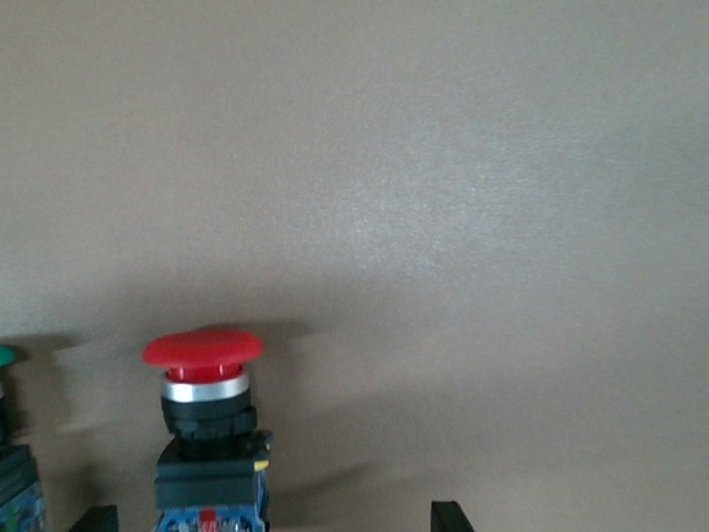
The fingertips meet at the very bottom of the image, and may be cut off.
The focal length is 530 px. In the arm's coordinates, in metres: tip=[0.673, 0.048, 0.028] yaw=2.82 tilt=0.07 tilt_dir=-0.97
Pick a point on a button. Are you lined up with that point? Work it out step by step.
Button: at (209, 457)
Spot straight below the gripper: (287, 468)
Error right in the image ≈ -0.024 m
Error up in the image ≈ 0.013 m
Image right, in the arm's axes = (cos(yaw), sin(yaw)) = (cos(2.82), sin(2.82)) = (-0.949, 0.316)
Image up, in the arm's axes = (-sin(yaw), cos(yaw)) = (-0.316, -0.949)
Move = error right · image right + error up · image up = -0.024 · (-0.949, 0.316) + 0.013 · (-0.316, -0.949) = (0.019, -0.020) m
Goal = tip + move = (0.673, 0.048) + (0.019, -0.020) = (0.692, 0.028) m
Distance to move = √(0.019² + (-0.020)²) = 0.028 m
Lined up (within 0.02 m)? 0.028 ≥ 0.02, so no
